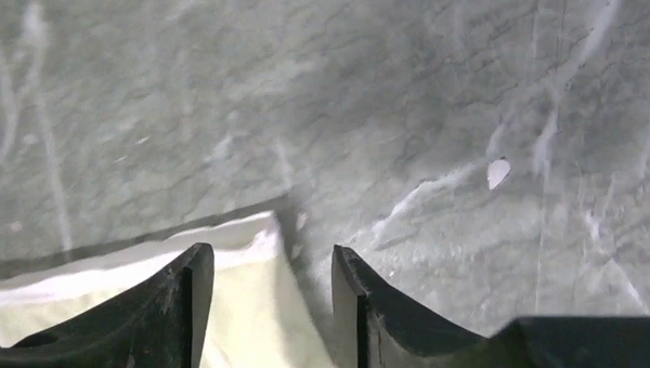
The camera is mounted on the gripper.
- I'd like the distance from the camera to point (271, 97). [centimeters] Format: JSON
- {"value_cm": 18.5}
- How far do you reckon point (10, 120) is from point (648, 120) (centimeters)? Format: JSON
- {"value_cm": 26.7}
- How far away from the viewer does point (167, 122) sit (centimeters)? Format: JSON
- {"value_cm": 20.0}
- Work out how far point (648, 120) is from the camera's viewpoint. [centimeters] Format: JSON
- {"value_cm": 15.6}
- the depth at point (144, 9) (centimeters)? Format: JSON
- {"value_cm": 18.8}
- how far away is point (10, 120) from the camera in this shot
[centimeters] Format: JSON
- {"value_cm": 22.3}
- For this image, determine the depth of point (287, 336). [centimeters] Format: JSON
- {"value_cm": 21.7}
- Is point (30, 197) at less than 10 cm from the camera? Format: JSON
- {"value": false}
